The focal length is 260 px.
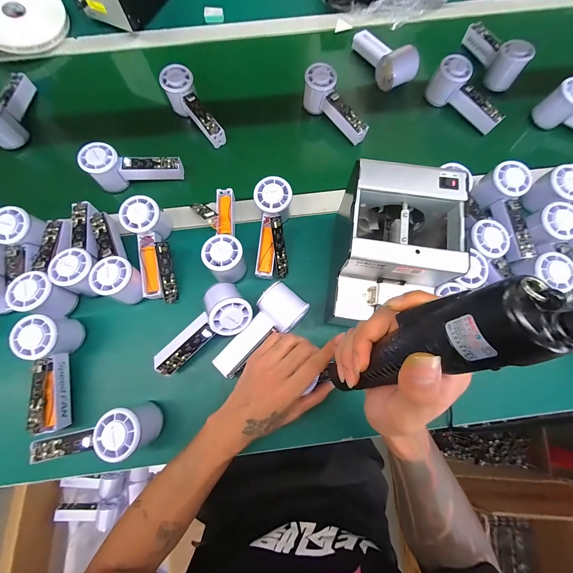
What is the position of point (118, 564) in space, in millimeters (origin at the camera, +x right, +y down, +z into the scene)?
(-194, 321, 299)

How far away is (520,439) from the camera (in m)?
0.840

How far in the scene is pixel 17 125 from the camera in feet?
1.563

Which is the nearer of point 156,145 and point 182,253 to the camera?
point 182,253

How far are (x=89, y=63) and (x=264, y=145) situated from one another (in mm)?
480

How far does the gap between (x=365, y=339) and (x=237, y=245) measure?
234mm

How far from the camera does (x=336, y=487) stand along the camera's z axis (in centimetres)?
44.8

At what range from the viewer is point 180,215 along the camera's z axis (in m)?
0.447

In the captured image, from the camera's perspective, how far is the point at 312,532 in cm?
35.7

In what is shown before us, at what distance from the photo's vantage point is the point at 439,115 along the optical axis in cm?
51.5

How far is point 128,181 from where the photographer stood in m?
0.457

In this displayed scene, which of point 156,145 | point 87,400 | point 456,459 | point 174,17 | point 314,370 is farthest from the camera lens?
point 456,459

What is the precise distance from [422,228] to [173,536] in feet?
1.636

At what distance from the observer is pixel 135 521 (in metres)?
0.309

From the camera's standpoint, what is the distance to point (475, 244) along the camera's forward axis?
1.191 ft

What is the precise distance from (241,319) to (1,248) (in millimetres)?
375

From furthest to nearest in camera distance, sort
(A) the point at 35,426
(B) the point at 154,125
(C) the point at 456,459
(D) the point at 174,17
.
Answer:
(C) the point at 456,459, (D) the point at 174,17, (B) the point at 154,125, (A) the point at 35,426

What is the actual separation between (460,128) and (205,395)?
671 millimetres

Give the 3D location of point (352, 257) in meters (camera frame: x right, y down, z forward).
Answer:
(0.069, -0.031, 0.272)

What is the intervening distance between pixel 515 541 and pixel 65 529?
138.6 cm

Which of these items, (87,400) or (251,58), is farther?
(251,58)

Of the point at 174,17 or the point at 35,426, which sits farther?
the point at 174,17

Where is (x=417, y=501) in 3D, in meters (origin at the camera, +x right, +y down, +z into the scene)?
(0.128, 0.211, 0.253)
